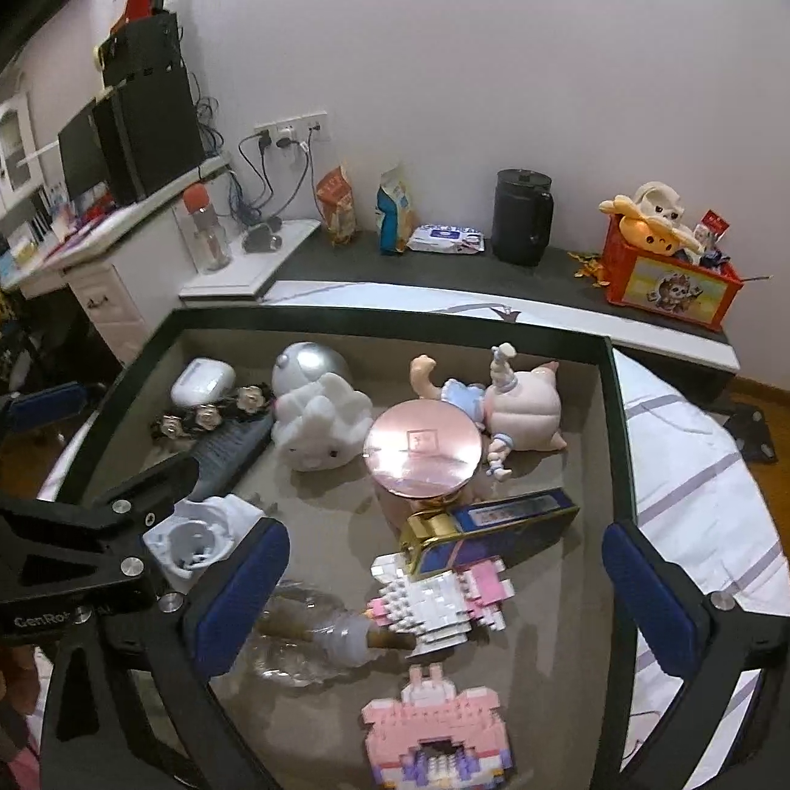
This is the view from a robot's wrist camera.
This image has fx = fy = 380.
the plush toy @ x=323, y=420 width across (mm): 50
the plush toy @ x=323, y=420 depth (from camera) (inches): 6
